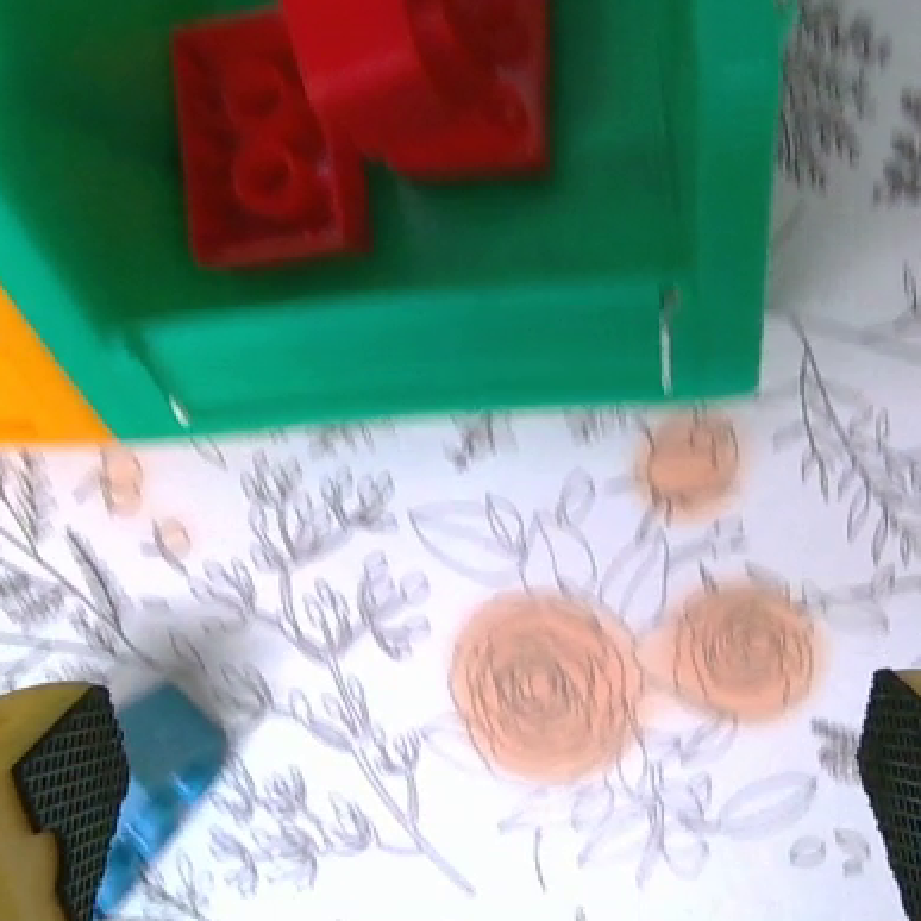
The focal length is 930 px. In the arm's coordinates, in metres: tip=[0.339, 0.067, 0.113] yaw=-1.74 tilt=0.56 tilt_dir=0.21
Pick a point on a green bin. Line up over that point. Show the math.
Green bin: at (429, 358)
Going straight down, the gripper lands at: (599, 575)
Gap right in the picture ≈ -0.024 m
Gap up in the picture ≈ 0.043 m
Picture right, in the arm's axes = (cos(yaw), sin(yaw)) = (cos(-1.74), sin(-1.74)) = (-0.168, -0.986)
Picture up, in the arm's axes = (-sin(yaw), cos(yaw)) = (0.986, -0.168)
Move = gap right · picture right + gap up · picture up = -0.024 · (-0.168, -0.986) + 0.043 · (0.986, -0.168) = (0.046, 0.016) m
Goal = tip + move = (0.339, 0.067) + (0.046, 0.016) = (0.385, 0.083) m
Length of the move = √(0.046² + 0.016²) = 0.049 m
Already lined up (within 0.02 m)? 0.049 ≥ 0.02, so no
